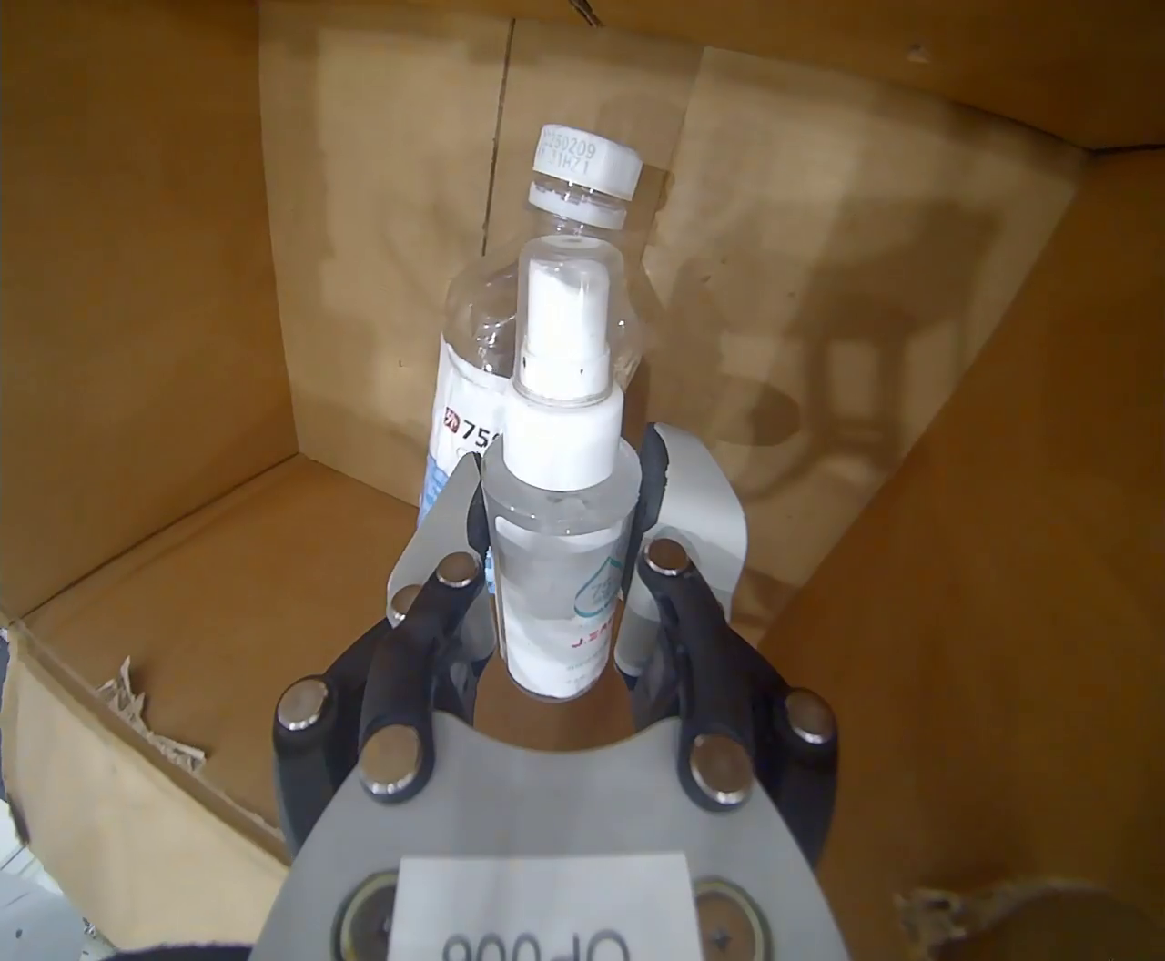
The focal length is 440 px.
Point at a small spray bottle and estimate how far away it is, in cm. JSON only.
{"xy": [560, 475], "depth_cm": 9.0}
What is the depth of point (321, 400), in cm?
24.4
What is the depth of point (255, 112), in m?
0.174
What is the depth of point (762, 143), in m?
0.123
